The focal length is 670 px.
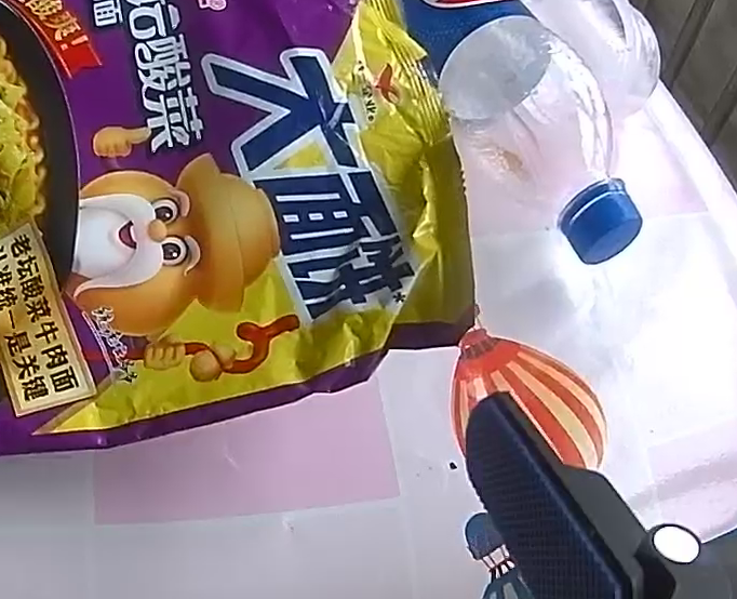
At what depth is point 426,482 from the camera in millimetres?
218

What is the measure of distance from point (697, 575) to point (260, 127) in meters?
0.163

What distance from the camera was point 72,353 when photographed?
0.577 feet

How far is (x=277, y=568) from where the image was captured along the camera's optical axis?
0.192 meters

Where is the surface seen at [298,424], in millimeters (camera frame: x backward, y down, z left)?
(-219, 41, 22)

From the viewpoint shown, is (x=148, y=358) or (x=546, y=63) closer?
(x=148, y=358)

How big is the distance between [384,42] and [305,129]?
0.138ft

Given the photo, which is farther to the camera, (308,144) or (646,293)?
(646,293)

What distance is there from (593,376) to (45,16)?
24.1 cm

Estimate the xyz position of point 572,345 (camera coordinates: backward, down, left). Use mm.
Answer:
(-259, 19, -82)

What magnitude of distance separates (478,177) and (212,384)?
0.560 feet

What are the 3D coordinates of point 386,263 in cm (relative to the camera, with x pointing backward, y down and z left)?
(-18.2, -1.0, -0.5)

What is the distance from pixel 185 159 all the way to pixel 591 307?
0.176 metres

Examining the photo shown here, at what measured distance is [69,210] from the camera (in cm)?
18.0

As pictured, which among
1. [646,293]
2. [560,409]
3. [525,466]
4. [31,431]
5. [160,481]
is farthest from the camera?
[646,293]

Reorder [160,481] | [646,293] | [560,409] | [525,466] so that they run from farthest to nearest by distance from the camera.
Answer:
[646,293] → [560,409] → [160,481] → [525,466]

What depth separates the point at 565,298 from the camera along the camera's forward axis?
0.271 m

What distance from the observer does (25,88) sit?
185mm

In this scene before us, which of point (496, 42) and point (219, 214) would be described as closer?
point (219, 214)

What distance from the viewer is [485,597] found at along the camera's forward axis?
7.91 inches

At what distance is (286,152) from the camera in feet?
0.619

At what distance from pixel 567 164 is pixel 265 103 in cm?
12.7

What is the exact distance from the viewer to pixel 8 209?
178 mm
